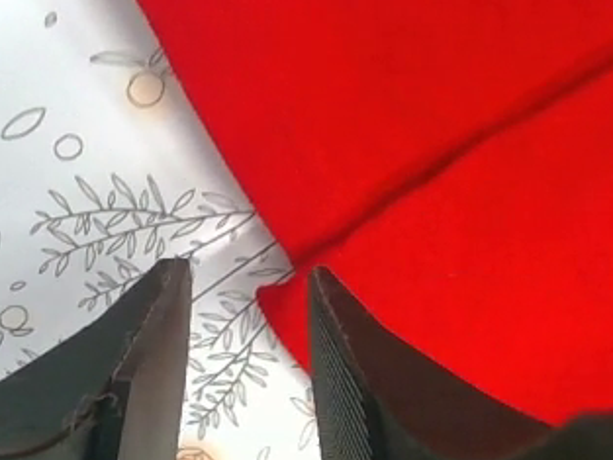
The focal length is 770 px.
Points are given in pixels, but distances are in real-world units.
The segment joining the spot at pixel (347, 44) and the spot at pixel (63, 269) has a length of 8.5 cm.
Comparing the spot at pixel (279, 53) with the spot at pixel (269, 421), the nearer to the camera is the spot at pixel (279, 53).
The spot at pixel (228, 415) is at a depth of 20.5 cm.
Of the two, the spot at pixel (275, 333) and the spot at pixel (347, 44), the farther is the spot at pixel (275, 333).
